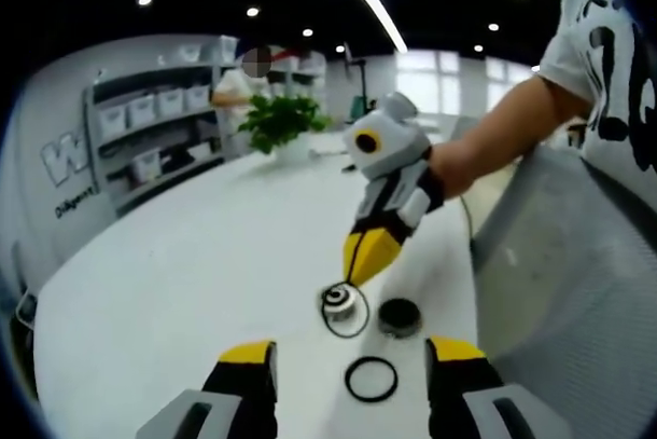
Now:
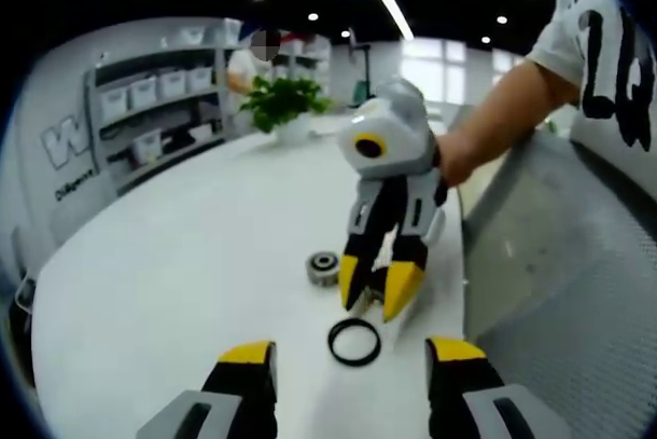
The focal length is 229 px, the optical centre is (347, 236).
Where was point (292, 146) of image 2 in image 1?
[293, 166]
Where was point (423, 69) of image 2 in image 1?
[418, 82]
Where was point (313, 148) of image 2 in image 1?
[314, 168]
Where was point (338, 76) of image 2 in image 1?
[335, 92]
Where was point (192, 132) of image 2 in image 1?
[191, 151]
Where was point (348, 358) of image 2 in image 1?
[365, 395]
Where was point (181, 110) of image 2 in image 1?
[179, 129]
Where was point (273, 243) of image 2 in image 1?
[279, 273]
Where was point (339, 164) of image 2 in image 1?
[342, 185]
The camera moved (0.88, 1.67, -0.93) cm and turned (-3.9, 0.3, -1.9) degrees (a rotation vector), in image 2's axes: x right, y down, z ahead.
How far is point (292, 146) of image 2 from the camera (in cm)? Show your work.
Match in image 1: (293, 166)
Lens distortion: too large to triangulate
Depth by eye ≈ 84.0 cm
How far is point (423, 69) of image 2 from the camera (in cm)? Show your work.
Match in image 1: (418, 82)
Lens distortion: too large to triangulate
Depth by eye ≈ 366.0 cm
